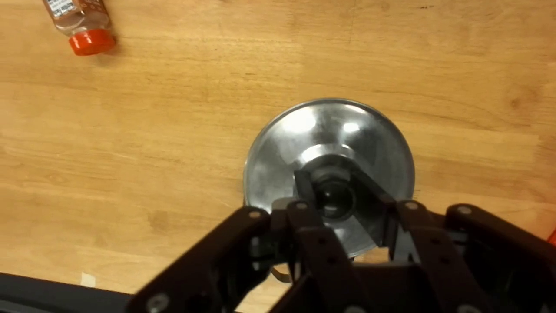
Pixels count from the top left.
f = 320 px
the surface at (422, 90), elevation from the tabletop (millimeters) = 0
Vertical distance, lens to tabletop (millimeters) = 374
